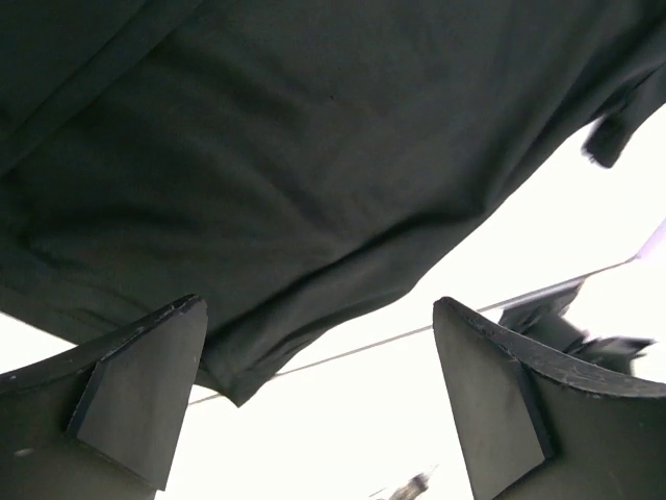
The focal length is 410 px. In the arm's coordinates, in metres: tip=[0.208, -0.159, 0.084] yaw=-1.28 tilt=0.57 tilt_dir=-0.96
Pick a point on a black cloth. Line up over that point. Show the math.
Black cloth: pixel (278, 160)
Spot straight below the gripper: (244, 203)
Gap right in the picture ≈ 0.020 m
Gap up in the picture ≈ 0.017 m
Picture right, in the arm's axes = (cos(yaw), sin(yaw)) = (cos(-1.28), sin(-1.28)) = (0.287, -0.958)
Picture up, in the arm's axes = (-sin(yaw), cos(yaw)) = (0.958, 0.287)
Move = gap right × picture right + gap up × picture up = 0.020 × (0.287, -0.958) + 0.017 × (0.958, 0.287) = (0.022, -0.014) m
Target = tip + move = (0.208, -0.159) + (0.022, -0.014) = (0.230, -0.173) m
Length of the move = √(0.022² + (-0.014)²) = 0.026 m
Lined up already (within 0.02 m)? 0.026 ≥ 0.02, so no
